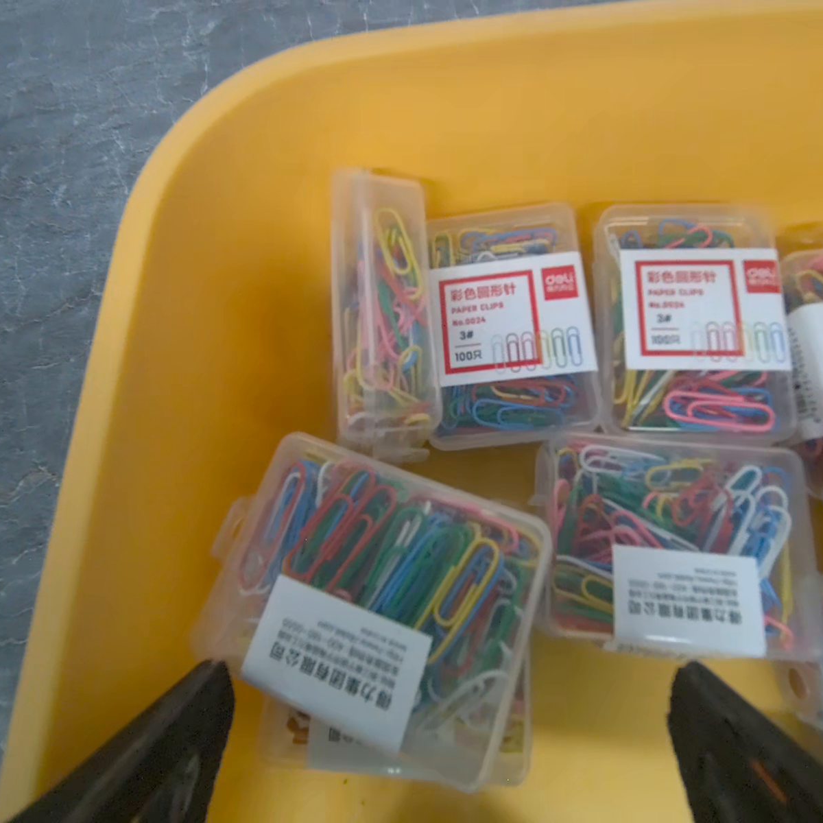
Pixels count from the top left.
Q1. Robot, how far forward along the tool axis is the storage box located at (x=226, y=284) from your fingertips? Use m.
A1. 0.06m along the approach axis.

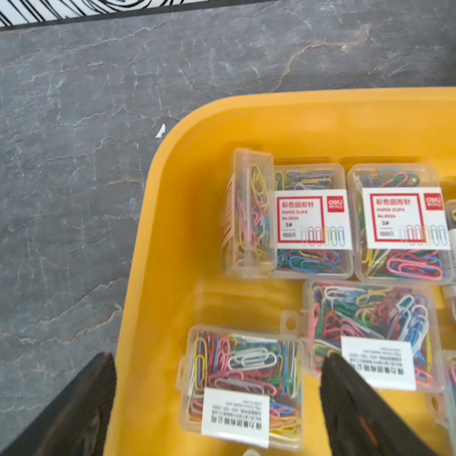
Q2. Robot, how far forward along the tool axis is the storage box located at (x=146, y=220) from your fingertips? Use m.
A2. 0.07m along the approach axis.

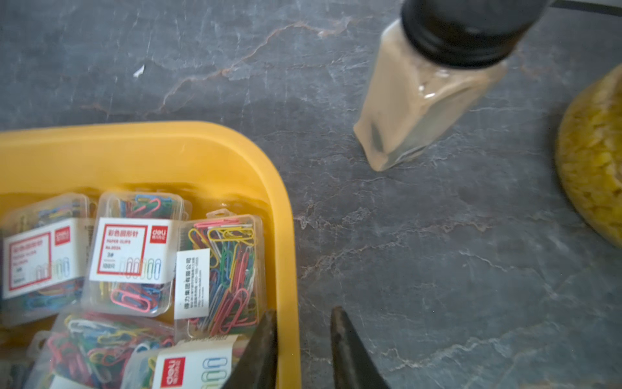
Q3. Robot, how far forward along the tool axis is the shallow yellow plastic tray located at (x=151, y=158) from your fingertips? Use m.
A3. 0.05m along the approach axis.

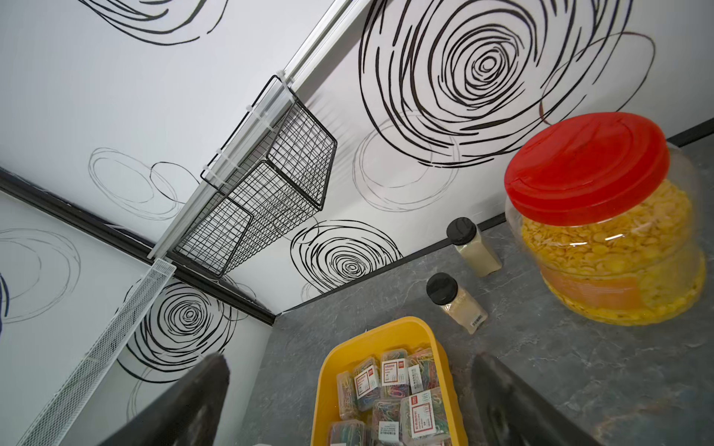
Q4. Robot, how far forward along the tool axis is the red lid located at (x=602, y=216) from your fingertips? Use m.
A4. 0.12m along the approach axis.

